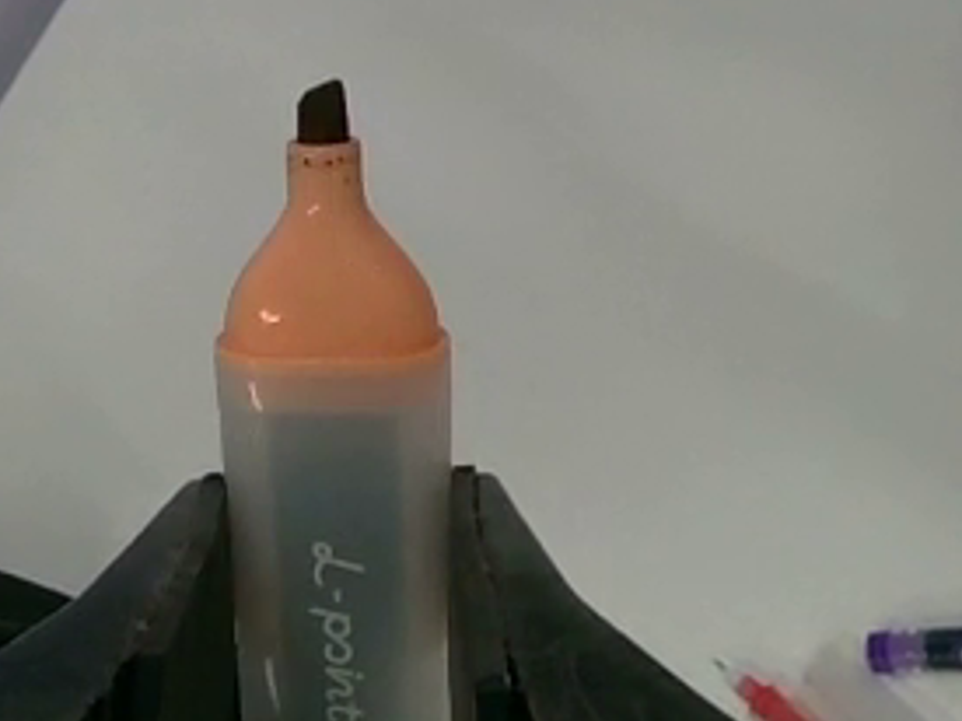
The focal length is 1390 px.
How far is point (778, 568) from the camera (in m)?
0.319
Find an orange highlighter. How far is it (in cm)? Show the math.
Location: (330, 348)
Opposite edges: (226, 463), (449, 461)
Apparent span = √((449 − 226)² + (463 − 461)²) = 223 px
True span ≈ 2.3 cm
Distance = focal length × true span ÷ apparent span = 1390 × 2.3 ÷ 223 = 14.3 cm
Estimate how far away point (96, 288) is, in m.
0.501
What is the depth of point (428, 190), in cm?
41.9
